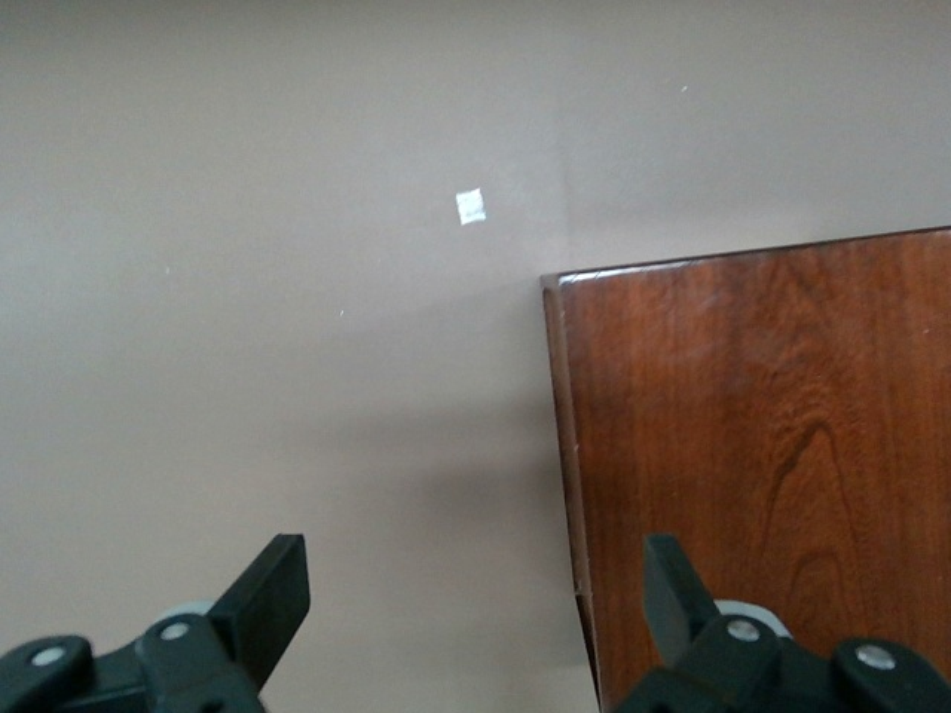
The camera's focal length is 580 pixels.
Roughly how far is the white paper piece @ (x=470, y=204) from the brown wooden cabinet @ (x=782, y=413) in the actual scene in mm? 337
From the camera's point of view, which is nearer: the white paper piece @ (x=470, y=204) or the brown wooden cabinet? brown wooden cabinet
